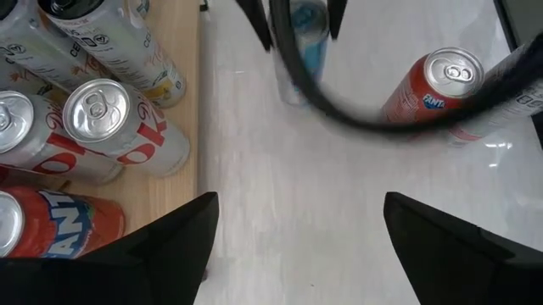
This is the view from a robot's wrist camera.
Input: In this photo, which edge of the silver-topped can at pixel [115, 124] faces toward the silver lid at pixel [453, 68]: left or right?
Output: Right
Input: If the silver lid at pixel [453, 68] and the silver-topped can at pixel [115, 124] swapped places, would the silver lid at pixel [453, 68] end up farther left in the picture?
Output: Yes
